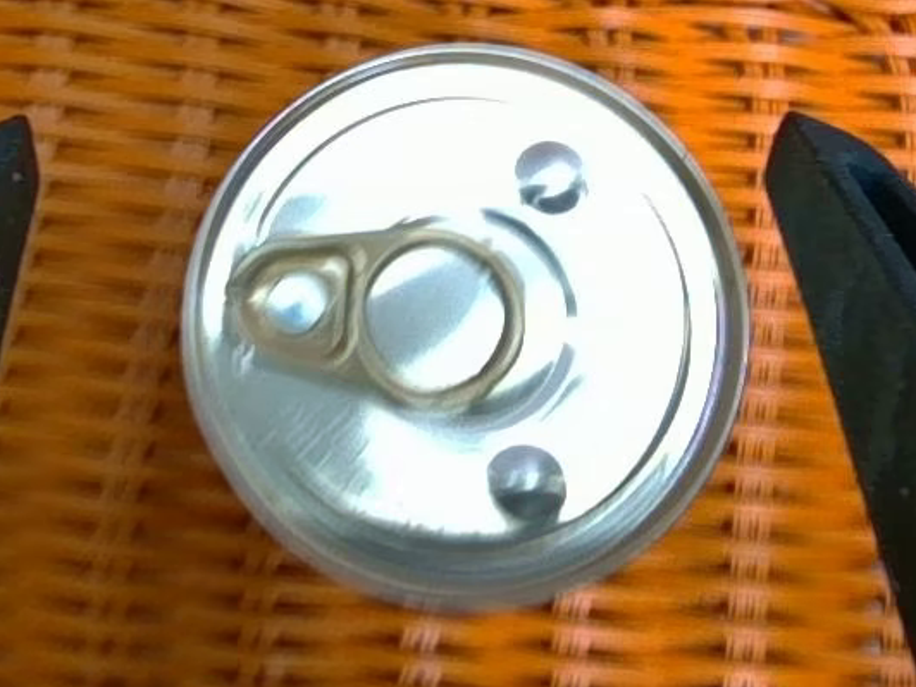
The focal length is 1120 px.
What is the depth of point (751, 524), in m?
0.17
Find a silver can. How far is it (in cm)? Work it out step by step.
Pixel: (465, 321)
Edges: (338, 76), (589, 578)
Apparent span = √((589 - 338)² + (578 - 76)²) = 561 px
Actual span ≈ 6.9 cm
Depth = focal length · actual span / apparent span = 1120 · 6.9 / 561 = 13.8 cm
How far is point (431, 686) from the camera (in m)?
0.17
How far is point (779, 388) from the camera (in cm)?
17.3
